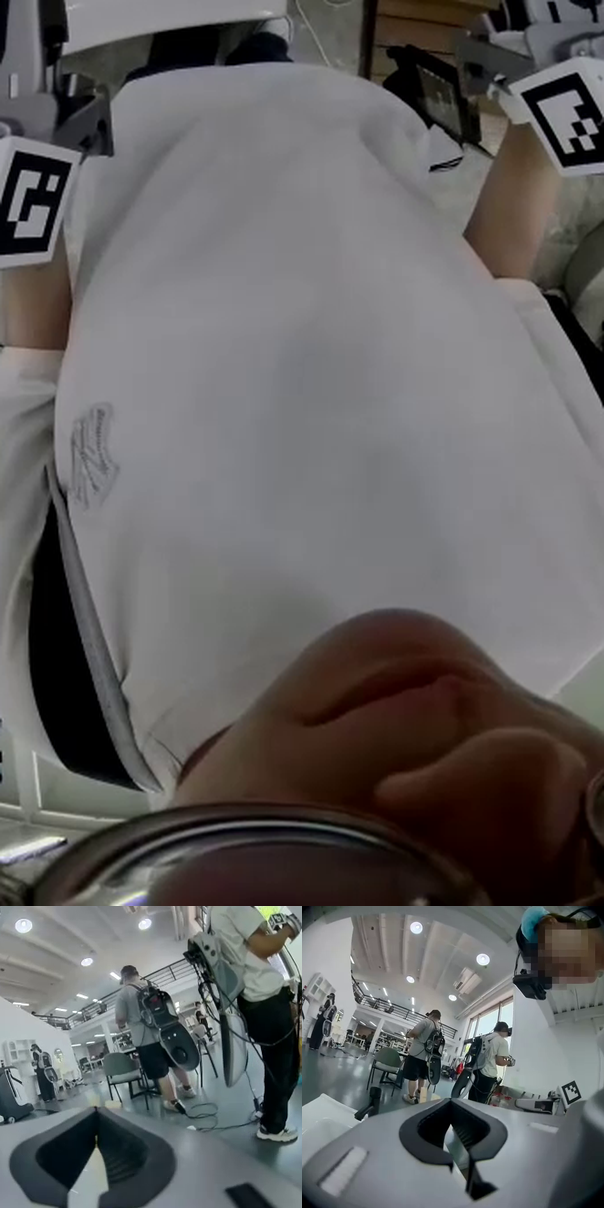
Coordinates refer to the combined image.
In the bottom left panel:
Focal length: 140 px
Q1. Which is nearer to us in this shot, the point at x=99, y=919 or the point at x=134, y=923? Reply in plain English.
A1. That would be the point at x=99, y=919.

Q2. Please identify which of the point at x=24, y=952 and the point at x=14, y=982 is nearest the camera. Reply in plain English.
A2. It's the point at x=24, y=952.

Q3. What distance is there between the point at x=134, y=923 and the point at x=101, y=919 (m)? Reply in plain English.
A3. 1.45 meters

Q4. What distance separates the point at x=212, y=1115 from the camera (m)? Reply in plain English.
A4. Maybe 1.28 meters.

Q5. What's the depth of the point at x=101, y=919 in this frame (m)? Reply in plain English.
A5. Around 3.65 meters.

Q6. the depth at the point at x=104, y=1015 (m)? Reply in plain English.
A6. Around 6.23 meters.

